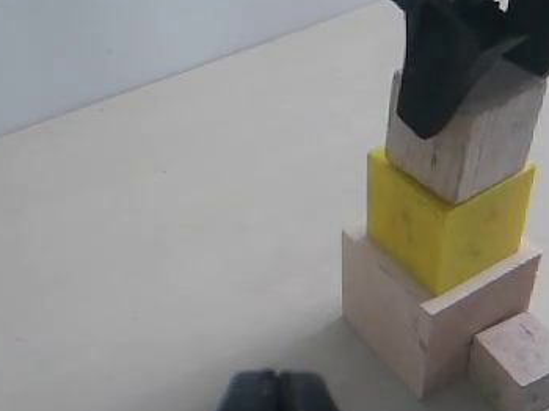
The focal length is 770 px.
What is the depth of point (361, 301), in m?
0.466
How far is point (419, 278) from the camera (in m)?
0.410
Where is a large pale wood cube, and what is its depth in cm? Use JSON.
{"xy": [421, 330], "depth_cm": 41.2}
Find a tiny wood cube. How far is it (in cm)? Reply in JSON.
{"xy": [521, 367], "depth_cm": 42.0}
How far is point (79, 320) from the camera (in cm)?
51.3
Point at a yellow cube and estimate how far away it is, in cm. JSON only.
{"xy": [444, 242], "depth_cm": 37.6}
